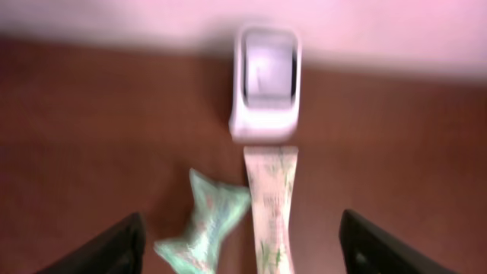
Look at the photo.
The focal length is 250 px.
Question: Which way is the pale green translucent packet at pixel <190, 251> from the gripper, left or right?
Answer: Left

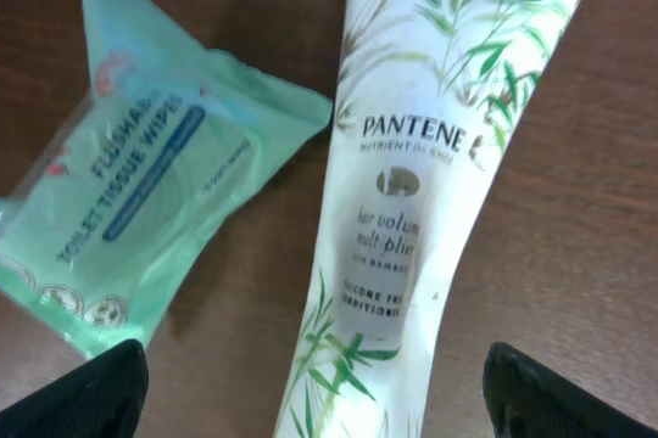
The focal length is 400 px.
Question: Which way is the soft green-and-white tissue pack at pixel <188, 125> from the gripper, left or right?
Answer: Left

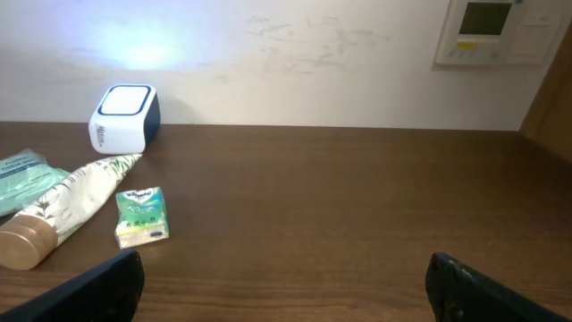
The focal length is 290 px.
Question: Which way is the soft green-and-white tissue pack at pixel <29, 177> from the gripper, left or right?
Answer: Left

